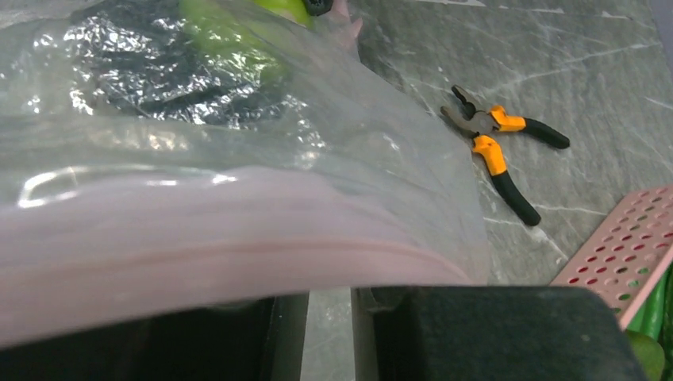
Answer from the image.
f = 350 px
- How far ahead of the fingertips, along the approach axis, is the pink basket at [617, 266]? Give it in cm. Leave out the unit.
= 4.4
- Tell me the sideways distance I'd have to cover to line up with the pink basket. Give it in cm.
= 22.0 to the right
